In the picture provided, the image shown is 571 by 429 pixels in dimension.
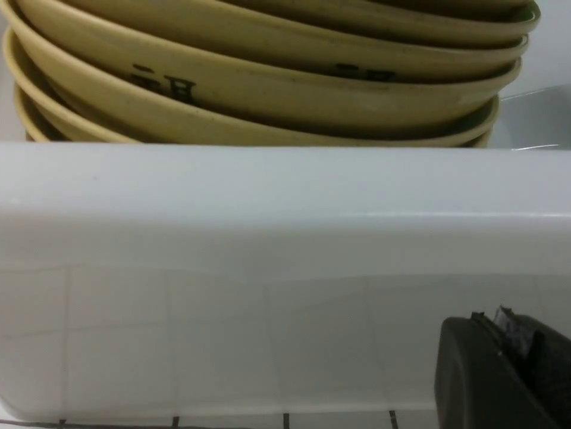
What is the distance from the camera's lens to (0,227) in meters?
0.123

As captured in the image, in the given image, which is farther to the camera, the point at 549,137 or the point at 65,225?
the point at 549,137

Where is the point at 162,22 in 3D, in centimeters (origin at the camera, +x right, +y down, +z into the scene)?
(-3.7, -5.8, 16.3)

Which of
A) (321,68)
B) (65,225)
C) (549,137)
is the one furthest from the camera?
(549,137)

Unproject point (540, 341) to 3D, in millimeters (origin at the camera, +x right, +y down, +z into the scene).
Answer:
(48, 24, 102)

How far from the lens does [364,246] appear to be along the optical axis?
126mm

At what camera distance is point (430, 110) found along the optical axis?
0.181 meters

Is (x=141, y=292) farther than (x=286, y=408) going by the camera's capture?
No

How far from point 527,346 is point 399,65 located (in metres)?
0.104

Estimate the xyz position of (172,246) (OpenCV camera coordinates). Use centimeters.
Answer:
(-2.6, 0.7, 12.5)

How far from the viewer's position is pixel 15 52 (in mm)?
195

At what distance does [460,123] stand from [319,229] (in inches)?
4.01

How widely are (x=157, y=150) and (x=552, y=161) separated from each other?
0.102 meters

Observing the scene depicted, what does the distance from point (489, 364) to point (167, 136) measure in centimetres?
12.1

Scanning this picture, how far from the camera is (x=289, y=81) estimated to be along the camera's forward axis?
0.164m

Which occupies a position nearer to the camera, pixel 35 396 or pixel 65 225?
pixel 65 225

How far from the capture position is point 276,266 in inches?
5.07

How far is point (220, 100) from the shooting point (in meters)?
0.170

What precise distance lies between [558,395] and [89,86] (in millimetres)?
154

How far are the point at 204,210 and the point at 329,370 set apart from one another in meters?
0.105

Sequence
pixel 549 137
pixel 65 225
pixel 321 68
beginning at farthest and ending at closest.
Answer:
pixel 549 137, pixel 321 68, pixel 65 225

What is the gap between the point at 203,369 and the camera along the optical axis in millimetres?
199

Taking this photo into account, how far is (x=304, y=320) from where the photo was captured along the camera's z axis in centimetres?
17.6
